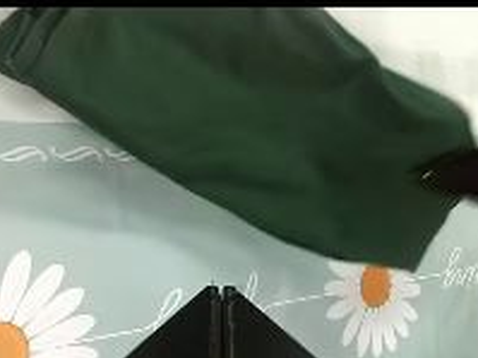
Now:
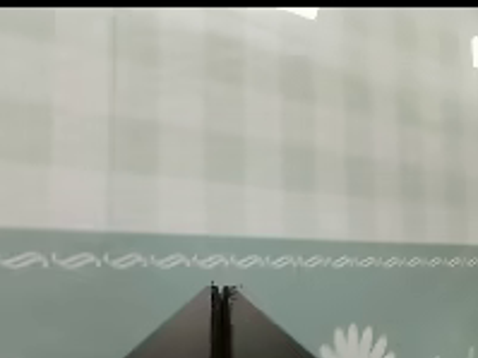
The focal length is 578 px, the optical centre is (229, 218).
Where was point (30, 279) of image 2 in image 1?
[30, 174]
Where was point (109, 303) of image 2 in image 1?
[114, 197]
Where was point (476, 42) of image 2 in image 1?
out of view
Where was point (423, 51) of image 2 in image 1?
out of view
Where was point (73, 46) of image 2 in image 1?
out of view
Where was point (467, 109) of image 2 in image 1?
out of view
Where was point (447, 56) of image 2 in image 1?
out of view
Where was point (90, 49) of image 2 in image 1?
out of view
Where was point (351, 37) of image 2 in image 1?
out of view
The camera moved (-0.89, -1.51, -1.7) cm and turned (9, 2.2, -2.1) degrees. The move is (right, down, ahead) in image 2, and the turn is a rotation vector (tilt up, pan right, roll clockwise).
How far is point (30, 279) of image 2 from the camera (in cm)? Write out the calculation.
In image 1: (30, 174)
Lens distortion: small
With the camera's turn undone = (30, 174) rotated by (-9, -2.2, 2.1) degrees = (5, 257)
Parallax in x = 5 - 30 = -25 px
Pixels from centre = 5 - 229 = -224 px
Depth = (focal length · move right - pixels from centre · move ahead) / parallax = (578 · (-0.89) - (-224) · (-1.7)) / (-25) = (-514.42 - 380.8) / (-25) = -895.22 / (-25) = 35.8 cm
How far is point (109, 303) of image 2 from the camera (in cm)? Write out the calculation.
In image 1: (114, 197)
Lens distortion: small
With the camera's turn undone = (114, 197) rotated by (-9, -2.2, 2.1) degrees = (89, 284)
Parallax in x = 89 - 109 = -20 px
Pixels from centre = 89 - 229 = -140 px
Depth = (focal length · move right - pixels from centre · move ahead) / parallax = (578 · (-0.89) - (-140) · (-1.7)) / (-20) = (-514.42 - 238) / (-20) = -752.42 / (-20) = 37.6 cm
